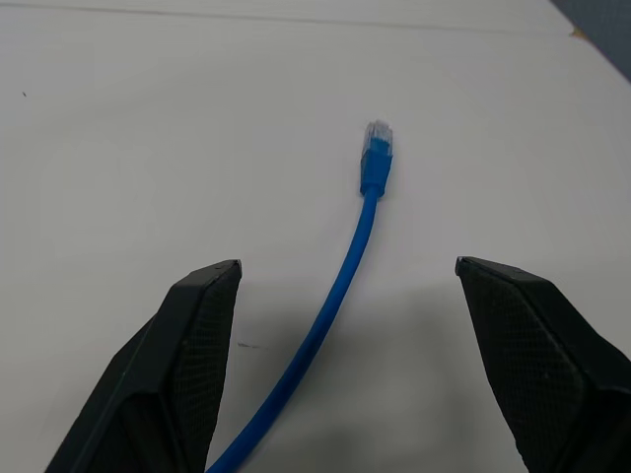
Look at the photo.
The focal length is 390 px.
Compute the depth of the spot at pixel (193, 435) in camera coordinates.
approximately 3 inches

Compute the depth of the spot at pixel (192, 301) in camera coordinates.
approximately 3 inches

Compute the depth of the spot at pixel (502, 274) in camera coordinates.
approximately 3 inches

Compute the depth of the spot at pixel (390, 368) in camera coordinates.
approximately 4 inches

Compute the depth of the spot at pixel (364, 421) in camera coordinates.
approximately 4 inches

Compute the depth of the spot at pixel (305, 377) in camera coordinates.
approximately 4 inches

